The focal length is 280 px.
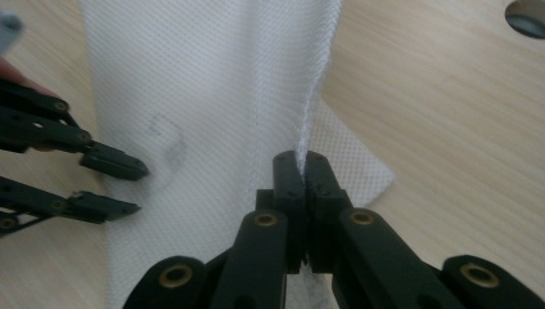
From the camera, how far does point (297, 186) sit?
0.09 metres

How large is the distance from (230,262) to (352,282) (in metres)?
0.03

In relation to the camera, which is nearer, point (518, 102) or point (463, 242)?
point (463, 242)

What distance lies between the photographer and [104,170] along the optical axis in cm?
19.8

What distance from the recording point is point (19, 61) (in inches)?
10.89

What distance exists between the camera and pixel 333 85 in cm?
22.9

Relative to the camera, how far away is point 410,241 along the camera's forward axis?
0.591ft

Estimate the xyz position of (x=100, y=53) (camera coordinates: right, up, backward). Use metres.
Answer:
(-0.147, 0.086, -0.238)

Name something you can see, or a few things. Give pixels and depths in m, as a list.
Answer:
- cloth (193,83): 0.234 m

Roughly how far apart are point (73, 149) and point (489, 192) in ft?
0.91

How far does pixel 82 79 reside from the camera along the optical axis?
260mm

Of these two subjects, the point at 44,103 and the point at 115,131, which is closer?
the point at 44,103

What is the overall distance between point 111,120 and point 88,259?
0.364ft

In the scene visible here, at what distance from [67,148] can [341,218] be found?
0.19 m

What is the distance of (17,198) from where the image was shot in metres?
0.15

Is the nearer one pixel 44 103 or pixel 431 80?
pixel 44 103

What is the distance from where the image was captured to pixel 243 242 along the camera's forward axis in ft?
0.21

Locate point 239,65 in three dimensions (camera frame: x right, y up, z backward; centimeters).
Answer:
(-2.6, 7.2, -22.7)
